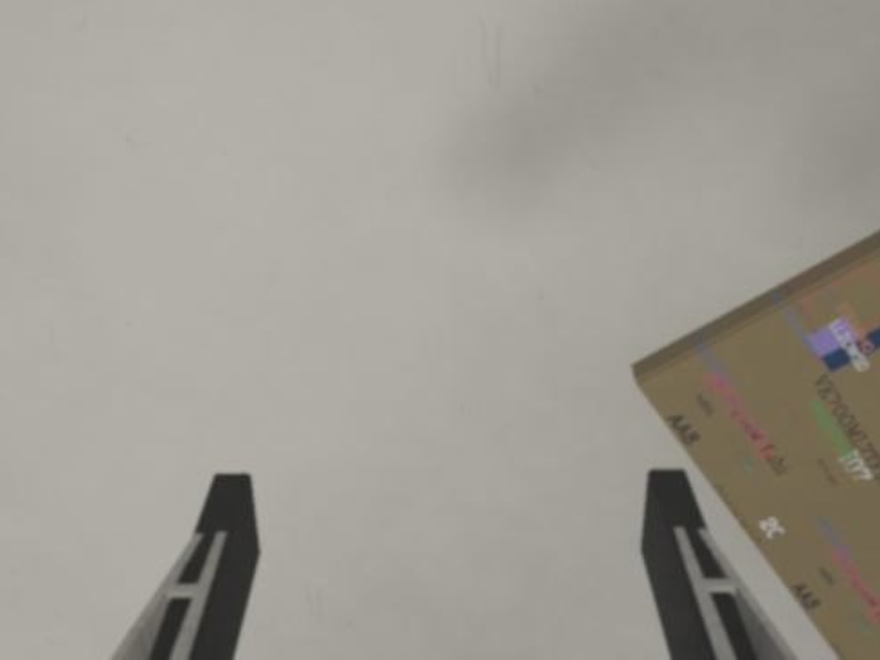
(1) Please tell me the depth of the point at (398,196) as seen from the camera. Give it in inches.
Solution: about 10.1 inches
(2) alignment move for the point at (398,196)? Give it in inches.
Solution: left 0.5 inches and up 1.0 inches
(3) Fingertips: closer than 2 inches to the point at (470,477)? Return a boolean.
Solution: false
